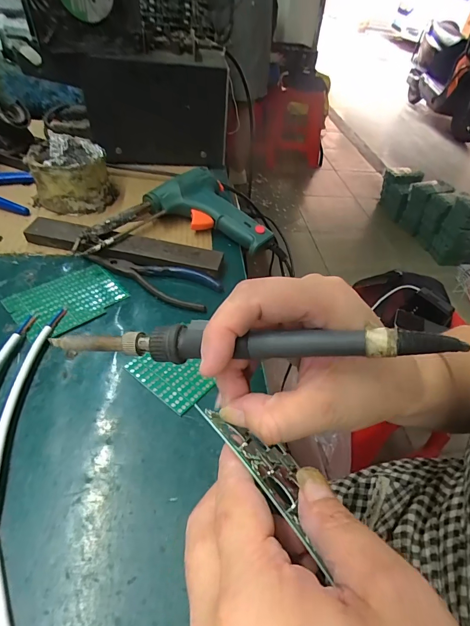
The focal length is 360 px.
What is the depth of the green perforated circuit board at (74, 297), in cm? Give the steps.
Opposite edges: (14, 323), (118, 282)
True span ≈ 10.7 cm
Span in the image = sqrt((118 - 14)^2 + (323 - 282)^2) = 112 px
Distance from the camera = focal length * true span / span in the image = 360 * 10.7 / 112 = 34.4 cm
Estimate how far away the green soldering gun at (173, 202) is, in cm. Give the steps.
Opposite edges: (78, 236), (274, 236)
True span ≈ 23.0 cm
Span in the image = 274 - 78 = 196 px
Distance from the camera = focal length * true span / span in the image = 360 * 23.0 / 196 = 42.2 cm
